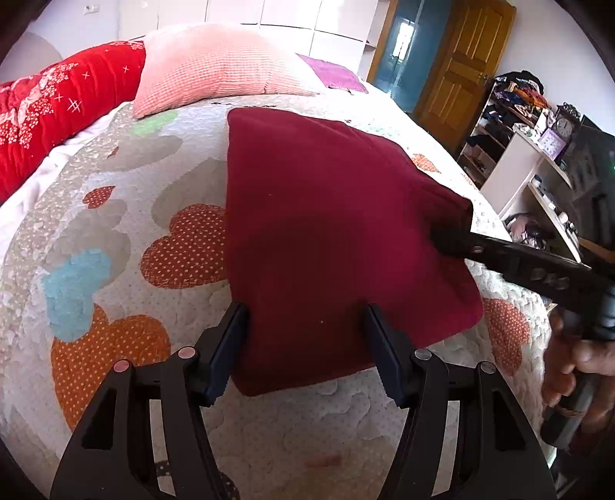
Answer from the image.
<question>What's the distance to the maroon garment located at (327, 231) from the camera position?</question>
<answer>14 centimeters.</answer>
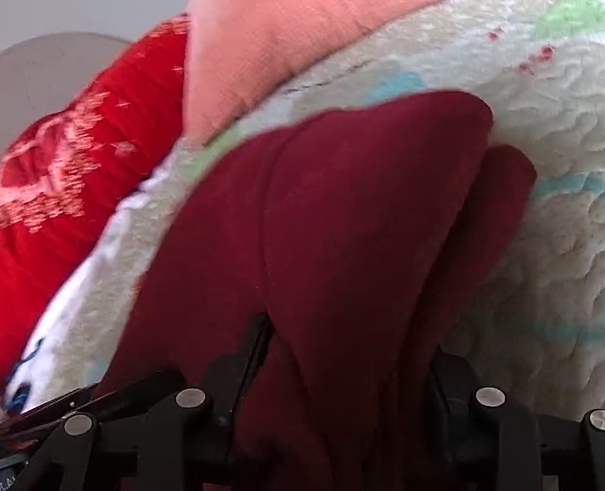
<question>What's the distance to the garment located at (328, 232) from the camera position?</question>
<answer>11 centimeters.</answer>
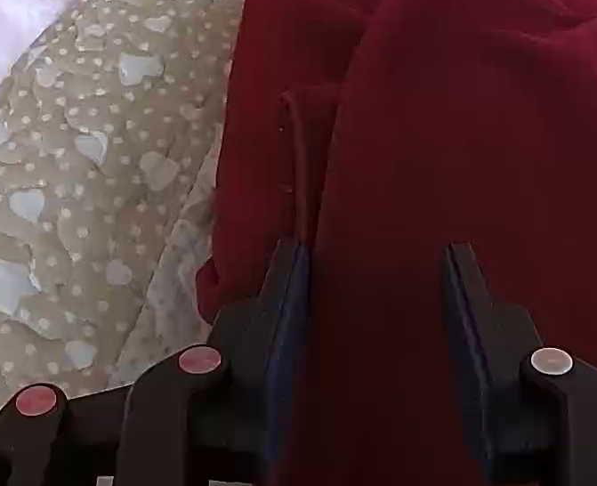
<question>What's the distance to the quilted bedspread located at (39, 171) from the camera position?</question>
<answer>17 centimeters.</answer>
